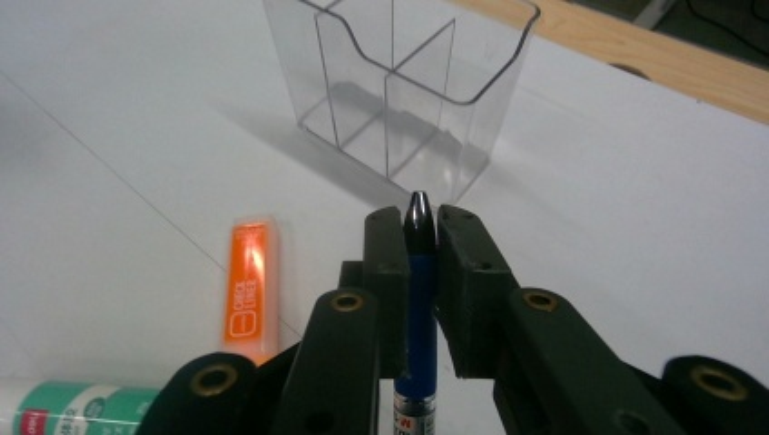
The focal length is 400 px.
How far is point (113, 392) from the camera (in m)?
0.17
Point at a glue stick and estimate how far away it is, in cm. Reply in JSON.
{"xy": [46, 406], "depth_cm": 16.1}
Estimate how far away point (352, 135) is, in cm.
23.8
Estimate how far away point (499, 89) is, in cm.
18.5
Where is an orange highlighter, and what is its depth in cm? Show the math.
Pixel: (249, 336)
Edges: (227, 291), (276, 291)
Apparent span = 276 - 227 = 49 px
Real span: about 2.4 cm
Distance from the camera = focal length * real span / apparent span = 400 * 2.4 / 49 = 19.6 cm
